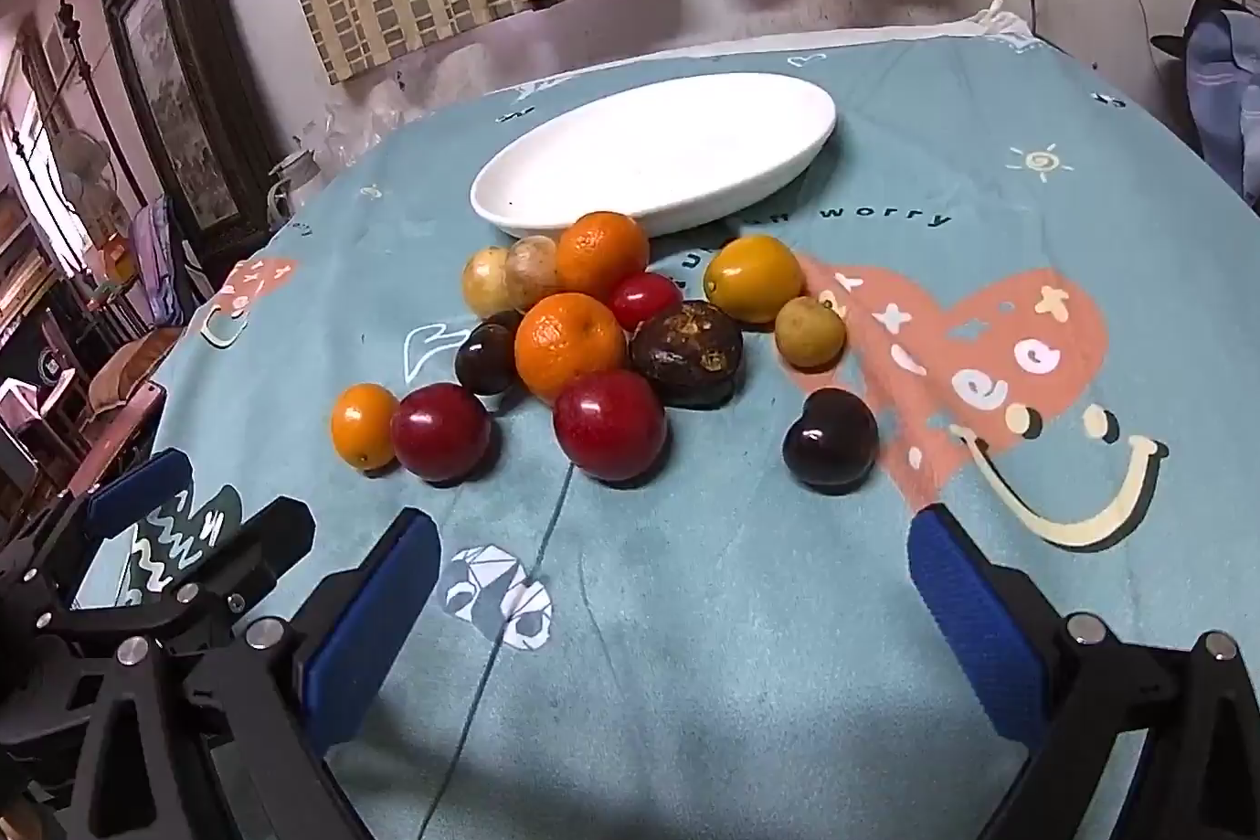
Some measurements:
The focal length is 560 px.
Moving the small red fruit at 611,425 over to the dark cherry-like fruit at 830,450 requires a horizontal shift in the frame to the right.
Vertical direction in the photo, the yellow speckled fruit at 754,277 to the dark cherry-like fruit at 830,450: down.
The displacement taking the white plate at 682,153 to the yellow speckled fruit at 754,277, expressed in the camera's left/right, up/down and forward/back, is 28 mm to the right, 116 mm down and 168 mm back.
